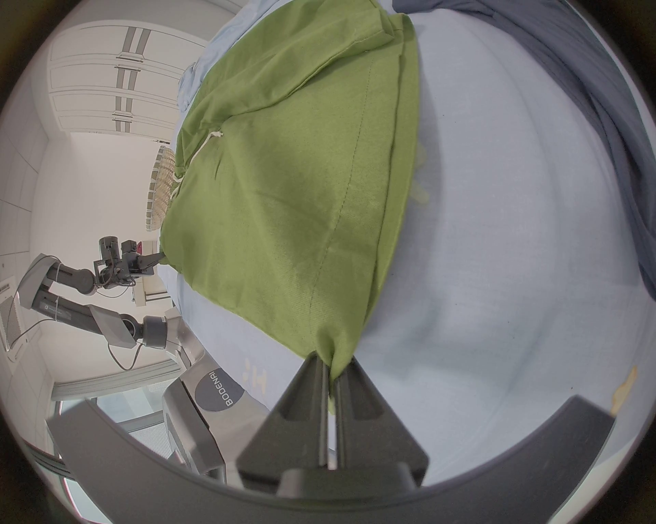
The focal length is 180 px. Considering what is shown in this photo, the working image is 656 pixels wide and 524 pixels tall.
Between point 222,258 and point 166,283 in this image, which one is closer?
point 222,258

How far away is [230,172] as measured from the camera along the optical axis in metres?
0.17

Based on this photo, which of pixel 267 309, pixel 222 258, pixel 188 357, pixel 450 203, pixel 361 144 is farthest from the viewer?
pixel 188 357

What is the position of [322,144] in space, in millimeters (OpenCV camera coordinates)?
(-4, -76, 102)

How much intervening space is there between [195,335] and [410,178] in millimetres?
431

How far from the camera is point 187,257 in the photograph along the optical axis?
0.775 ft

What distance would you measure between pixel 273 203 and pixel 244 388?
0.23 meters

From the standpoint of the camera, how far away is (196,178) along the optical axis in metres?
0.22

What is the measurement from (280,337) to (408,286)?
9.8 cm

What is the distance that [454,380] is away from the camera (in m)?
0.06

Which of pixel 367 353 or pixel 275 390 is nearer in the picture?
pixel 367 353

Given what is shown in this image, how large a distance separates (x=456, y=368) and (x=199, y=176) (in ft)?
1.15

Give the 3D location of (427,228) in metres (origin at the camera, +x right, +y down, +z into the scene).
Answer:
(0.044, -0.015, 0.072)

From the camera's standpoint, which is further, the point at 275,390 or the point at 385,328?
the point at 275,390

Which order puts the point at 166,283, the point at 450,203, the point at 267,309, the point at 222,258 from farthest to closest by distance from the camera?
the point at 166,283, the point at 222,258, the point at 267,309, the point at 450,203

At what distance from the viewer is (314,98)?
0.10 metres

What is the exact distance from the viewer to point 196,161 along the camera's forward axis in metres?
0.23

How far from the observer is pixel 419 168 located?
0.236 ft

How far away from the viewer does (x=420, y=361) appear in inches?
2.93

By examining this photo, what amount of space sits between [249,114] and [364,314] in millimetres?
231

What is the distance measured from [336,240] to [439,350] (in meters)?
0.07

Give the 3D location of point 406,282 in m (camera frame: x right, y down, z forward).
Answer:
(0.037, 0.009, 0.078)

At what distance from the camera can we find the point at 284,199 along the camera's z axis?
11.1 centimetres
